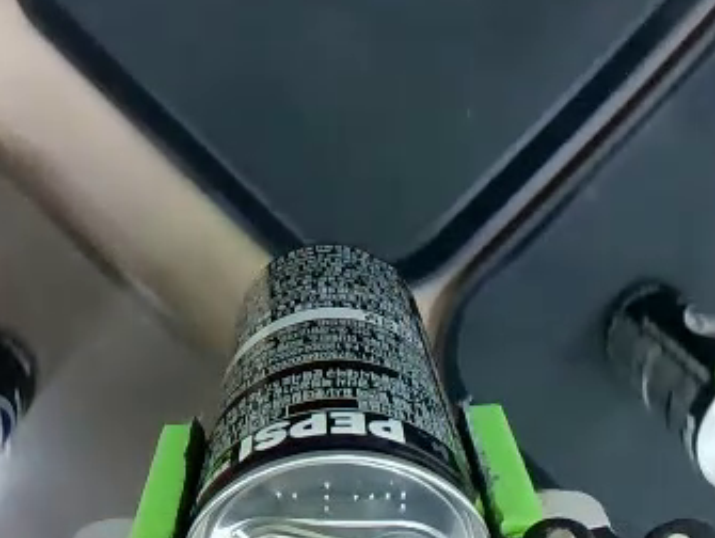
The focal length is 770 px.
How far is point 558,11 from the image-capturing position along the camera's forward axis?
0.334 m

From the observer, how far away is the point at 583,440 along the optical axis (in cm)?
39.7

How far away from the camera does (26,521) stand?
38.6 centimetres

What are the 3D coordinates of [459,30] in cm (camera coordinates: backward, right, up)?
(-33.3, 4.7, 10.6)

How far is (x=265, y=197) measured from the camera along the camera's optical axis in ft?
1.140

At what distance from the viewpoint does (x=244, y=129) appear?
0.338 meters

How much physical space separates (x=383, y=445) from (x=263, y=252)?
0.827 ft

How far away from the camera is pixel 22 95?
0.326 metres

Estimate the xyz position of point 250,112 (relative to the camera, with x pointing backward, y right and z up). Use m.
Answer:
(-0.336, -0.047, 0.070)

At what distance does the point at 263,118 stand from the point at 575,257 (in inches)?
6.42

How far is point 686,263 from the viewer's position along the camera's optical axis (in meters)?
0.374

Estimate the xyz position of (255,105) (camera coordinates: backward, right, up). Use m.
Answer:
(-0.336, -0.045, 0.072)

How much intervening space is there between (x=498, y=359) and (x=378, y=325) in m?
0.236

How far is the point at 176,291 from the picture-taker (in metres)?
0.357

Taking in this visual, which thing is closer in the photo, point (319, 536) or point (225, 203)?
point (319, 536)

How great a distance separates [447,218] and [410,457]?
25.6cm

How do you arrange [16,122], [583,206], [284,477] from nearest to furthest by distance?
[284,477], [16,122], [583,206]

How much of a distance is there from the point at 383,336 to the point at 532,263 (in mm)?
230

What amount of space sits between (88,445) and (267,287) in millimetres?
243

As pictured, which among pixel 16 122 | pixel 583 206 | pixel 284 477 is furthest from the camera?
pixel 583 206

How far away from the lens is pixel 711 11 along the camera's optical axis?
0.338 m

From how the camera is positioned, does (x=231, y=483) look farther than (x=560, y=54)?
No

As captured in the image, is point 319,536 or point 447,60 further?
point 447,60
